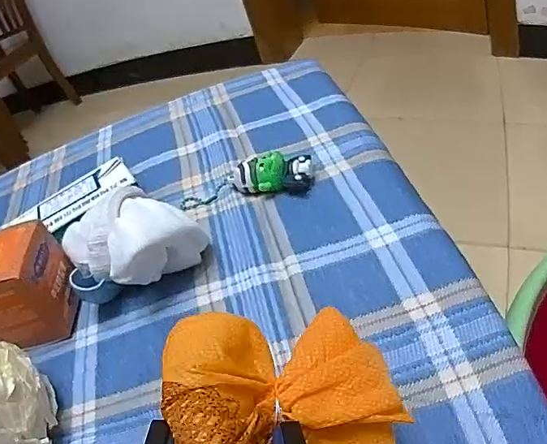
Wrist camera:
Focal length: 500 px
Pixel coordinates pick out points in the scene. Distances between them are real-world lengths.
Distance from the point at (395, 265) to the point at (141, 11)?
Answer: About 2055 mm.
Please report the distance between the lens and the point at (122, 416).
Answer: Maybe 192 mm.
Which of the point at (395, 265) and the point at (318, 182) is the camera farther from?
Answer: The point at (318, 182) sits farther back.
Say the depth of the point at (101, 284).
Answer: It's 229 mm away.
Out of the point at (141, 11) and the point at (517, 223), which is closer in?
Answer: The point at (517, 223) is closest.
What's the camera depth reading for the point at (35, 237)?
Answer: Maybe 232 mm.
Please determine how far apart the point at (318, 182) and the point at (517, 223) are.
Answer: The distance is about 861 mm.
